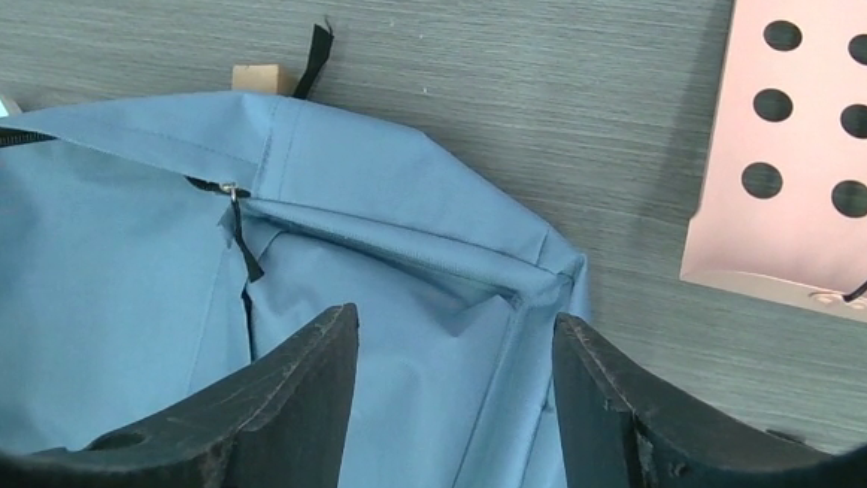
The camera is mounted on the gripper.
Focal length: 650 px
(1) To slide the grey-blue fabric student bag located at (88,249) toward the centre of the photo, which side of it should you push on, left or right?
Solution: left
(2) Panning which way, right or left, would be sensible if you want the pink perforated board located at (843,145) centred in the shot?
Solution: right
